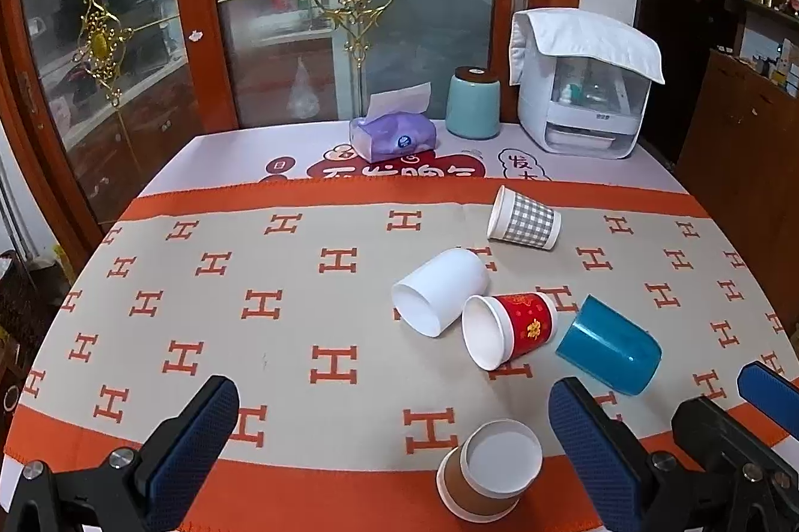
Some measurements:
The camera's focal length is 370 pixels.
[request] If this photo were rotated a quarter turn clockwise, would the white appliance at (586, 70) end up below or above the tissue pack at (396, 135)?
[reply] below
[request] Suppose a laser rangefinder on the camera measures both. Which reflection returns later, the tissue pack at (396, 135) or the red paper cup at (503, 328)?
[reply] the tissue pack
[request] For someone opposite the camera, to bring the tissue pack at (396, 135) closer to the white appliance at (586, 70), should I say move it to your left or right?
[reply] left
